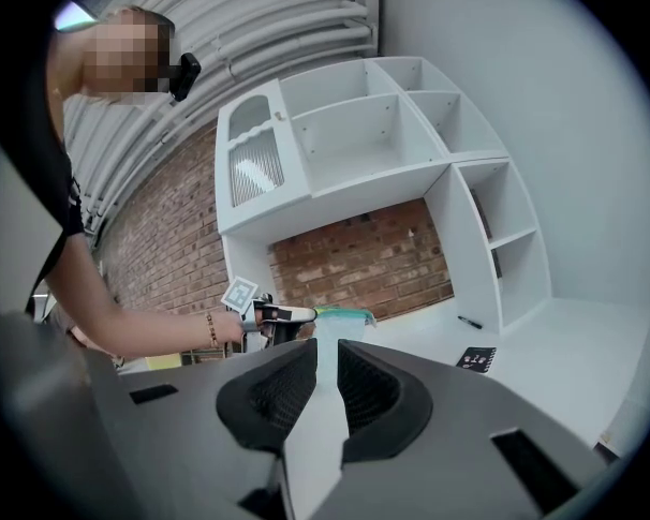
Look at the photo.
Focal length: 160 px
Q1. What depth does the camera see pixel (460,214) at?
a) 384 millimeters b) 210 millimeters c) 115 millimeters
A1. a) 384 millimeters

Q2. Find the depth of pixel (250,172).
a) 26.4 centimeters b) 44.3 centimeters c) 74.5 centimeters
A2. b) 44.3 centimeters

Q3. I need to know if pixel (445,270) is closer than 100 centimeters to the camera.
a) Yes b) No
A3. a) Yes

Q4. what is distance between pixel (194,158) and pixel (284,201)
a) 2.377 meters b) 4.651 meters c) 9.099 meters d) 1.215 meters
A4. d) 1.215 meters

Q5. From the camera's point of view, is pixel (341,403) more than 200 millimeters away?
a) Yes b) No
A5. a) Yes

